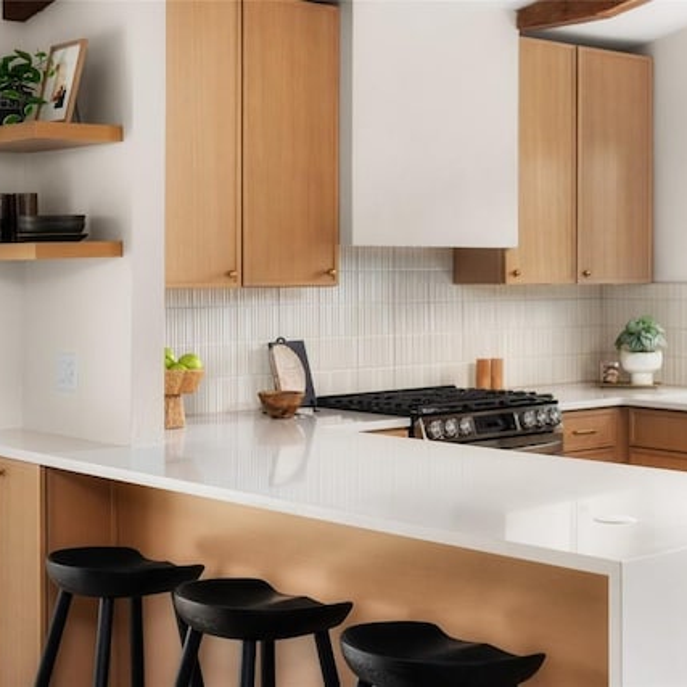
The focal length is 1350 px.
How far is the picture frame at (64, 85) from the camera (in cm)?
425.0
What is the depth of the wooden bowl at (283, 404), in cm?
501.2
